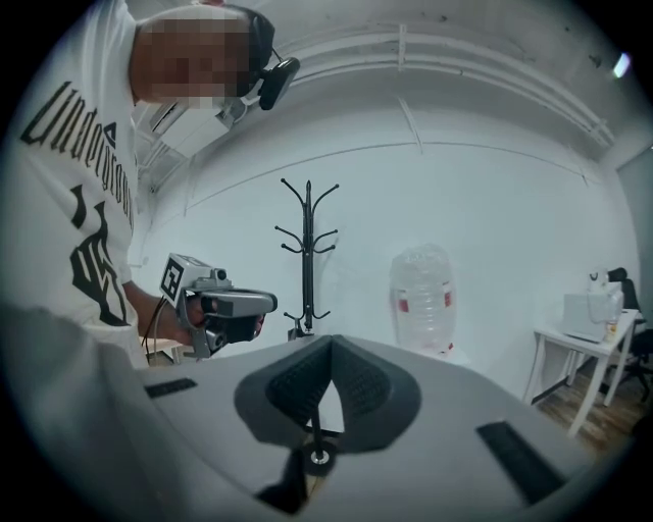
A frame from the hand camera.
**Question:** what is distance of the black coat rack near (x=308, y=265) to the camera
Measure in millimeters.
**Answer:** 730

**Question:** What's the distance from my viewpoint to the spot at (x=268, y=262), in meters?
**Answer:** 1.059

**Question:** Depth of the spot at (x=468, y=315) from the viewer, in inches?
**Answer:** 27.1

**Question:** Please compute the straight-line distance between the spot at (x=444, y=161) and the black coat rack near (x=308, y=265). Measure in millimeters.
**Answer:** 1121

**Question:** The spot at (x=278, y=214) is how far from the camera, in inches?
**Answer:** 42.5

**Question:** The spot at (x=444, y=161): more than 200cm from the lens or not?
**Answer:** No

